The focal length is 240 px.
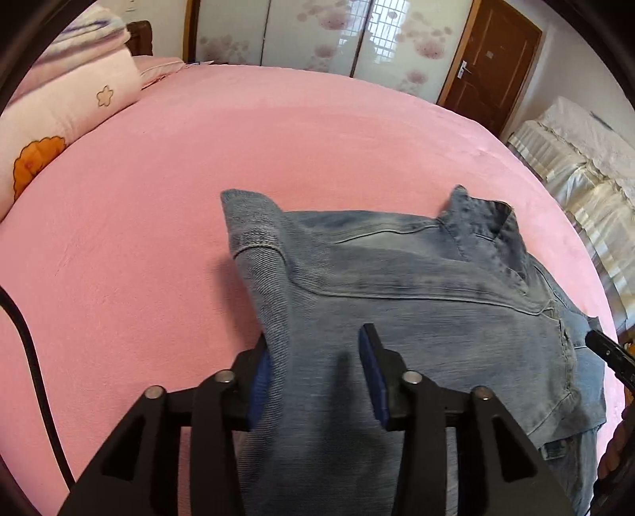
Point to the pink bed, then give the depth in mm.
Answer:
[167,166], 256 mm

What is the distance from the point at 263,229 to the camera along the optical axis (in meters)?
0.134

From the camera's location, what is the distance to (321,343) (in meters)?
0.137

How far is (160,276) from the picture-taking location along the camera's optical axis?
0.547ft

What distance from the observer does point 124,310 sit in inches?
5.58

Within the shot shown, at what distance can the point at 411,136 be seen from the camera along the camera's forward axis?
18.37 inches

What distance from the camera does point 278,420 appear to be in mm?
102

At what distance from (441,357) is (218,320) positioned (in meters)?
0.152

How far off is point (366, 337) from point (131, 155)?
40.9 centimetres

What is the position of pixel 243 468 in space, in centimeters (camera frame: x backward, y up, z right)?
(-8.4, -9.4, -3.4)

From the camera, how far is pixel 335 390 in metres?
0.119

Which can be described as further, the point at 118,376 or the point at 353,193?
the point at 353,193

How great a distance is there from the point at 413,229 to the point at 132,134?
20.21 inches

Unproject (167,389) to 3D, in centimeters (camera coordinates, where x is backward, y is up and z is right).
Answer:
(-11.8, -7.5, -9.3)

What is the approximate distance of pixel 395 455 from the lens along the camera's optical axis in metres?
0.097

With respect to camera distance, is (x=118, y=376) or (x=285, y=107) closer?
(x=118, y=376)

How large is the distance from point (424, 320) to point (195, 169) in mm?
293

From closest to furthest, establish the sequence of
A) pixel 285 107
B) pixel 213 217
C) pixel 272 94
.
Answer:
1. pixel 213 217
2. pixel 285 107
3. pixel 272 94
